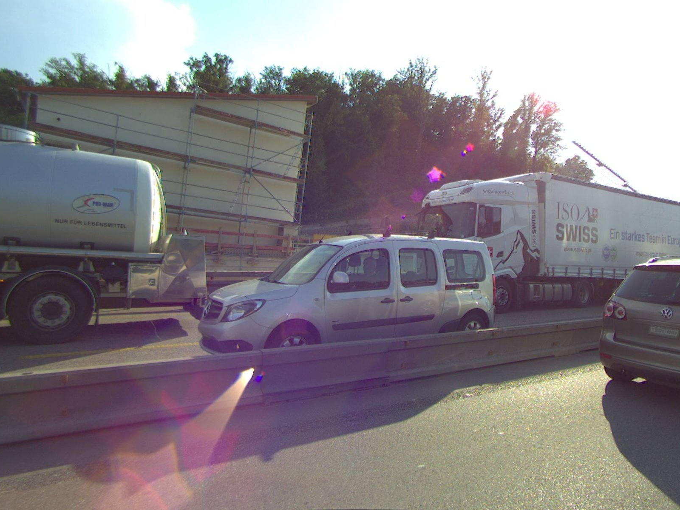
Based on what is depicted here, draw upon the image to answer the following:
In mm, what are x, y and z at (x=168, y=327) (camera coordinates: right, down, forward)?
(-3170, 1294, 7945)

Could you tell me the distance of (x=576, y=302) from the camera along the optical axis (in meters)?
13.4

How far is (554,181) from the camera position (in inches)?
496

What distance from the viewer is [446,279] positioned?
6.30 m

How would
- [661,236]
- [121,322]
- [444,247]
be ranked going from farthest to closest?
1. [661,236]
2. [121,322]
3. [444,247]

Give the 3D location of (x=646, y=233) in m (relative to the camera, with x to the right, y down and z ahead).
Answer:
(11.81, -0.81, 15.59)

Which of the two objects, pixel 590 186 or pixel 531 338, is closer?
pixel 531 338

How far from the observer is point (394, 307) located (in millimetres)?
5874

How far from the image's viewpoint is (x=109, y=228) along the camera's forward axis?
729 cm

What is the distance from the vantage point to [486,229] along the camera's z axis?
10.9 m

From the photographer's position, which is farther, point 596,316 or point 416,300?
point 416,300

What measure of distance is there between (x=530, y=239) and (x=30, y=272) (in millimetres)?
11815

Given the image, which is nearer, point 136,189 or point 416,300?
point 416,300

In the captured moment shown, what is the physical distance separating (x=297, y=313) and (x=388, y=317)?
1.37 m

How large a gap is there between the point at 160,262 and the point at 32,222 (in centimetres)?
192

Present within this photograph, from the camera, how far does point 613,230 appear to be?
46.9 feet

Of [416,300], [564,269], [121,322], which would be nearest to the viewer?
[416,300]

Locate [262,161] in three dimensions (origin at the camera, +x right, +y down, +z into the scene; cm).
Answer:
(-357, -419, 1970)

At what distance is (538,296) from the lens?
1241cm

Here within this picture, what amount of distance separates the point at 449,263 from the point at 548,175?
7.98m

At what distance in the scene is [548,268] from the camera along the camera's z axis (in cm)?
1255

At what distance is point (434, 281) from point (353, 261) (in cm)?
134

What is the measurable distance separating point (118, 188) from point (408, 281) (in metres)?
5.17
